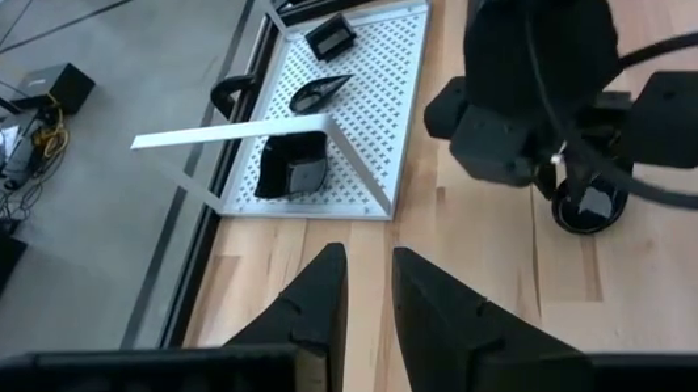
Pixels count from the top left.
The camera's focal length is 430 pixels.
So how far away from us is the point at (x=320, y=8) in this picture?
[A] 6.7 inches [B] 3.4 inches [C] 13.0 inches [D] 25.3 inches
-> D
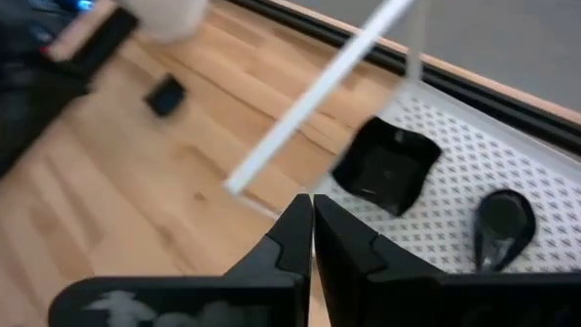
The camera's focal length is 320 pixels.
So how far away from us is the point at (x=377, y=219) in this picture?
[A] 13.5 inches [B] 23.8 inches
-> A
